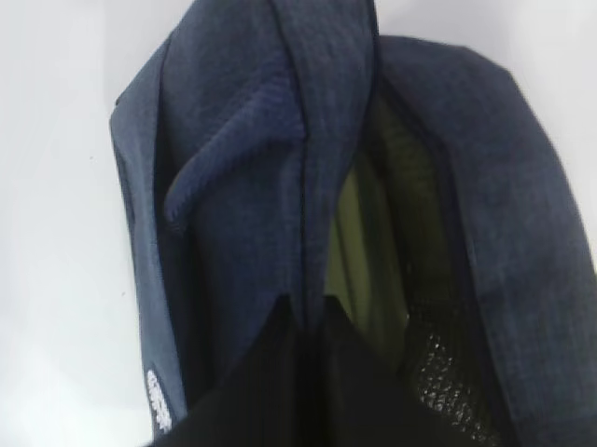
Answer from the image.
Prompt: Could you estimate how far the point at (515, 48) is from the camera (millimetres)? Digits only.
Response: 283

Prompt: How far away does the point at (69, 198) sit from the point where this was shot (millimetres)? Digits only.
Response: 247

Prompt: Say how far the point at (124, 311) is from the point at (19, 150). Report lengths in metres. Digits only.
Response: 0.102

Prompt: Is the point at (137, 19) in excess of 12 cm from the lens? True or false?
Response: True.

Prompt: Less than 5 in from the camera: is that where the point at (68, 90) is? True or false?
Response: False.

